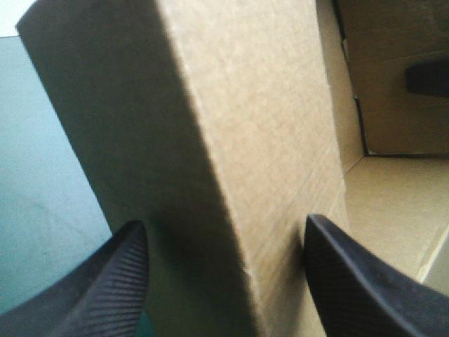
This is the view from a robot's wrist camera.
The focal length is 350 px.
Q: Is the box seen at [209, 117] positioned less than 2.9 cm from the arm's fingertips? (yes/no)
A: no
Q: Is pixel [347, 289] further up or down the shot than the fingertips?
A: down
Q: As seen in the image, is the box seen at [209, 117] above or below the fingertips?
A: above
